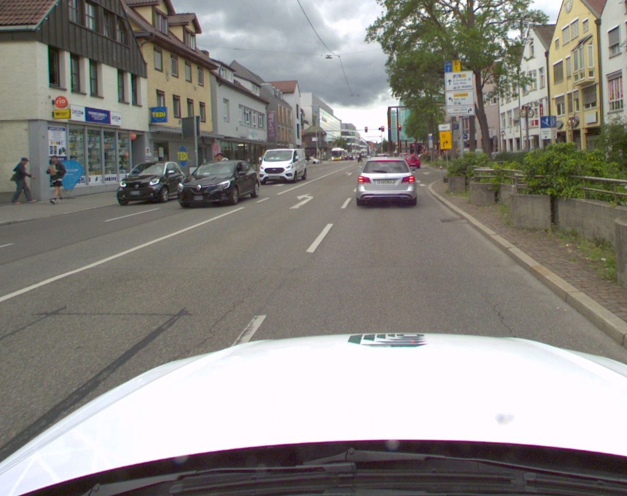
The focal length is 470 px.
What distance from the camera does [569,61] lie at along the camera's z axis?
3843 centimetres

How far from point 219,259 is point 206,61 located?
31.3m

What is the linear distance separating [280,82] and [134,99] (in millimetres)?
50653

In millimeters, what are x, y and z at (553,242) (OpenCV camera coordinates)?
(3744, -56, 6911)

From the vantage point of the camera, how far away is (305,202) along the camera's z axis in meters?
15.3

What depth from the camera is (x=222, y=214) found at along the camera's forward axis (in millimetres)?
12518

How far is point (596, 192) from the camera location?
7.01m

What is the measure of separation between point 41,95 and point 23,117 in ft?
3.43

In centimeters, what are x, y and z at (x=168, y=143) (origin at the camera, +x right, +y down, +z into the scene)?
(-910, -672, 3093)

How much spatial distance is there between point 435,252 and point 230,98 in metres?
38.4

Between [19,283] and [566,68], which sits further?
[566,68]

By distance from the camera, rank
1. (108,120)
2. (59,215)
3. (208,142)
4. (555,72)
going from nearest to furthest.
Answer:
(59,215) → (108,120) → (208,142) → (555,72)

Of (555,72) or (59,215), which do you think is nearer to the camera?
(59,215)

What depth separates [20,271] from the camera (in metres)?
7.25

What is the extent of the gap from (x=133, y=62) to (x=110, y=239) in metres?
20.1

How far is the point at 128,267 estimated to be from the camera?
6.99 m

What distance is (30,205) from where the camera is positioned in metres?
19.0

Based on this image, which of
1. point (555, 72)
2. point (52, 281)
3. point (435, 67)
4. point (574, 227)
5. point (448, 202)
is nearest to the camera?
point (52, 281)

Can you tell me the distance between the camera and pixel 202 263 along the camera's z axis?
7.05m

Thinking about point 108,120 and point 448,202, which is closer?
point 448,202

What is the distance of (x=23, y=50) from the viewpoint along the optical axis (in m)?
19.0

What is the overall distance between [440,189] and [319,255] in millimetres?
12490

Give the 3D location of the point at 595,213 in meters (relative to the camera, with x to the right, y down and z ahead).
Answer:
(4.15, -0.46, 6.37)
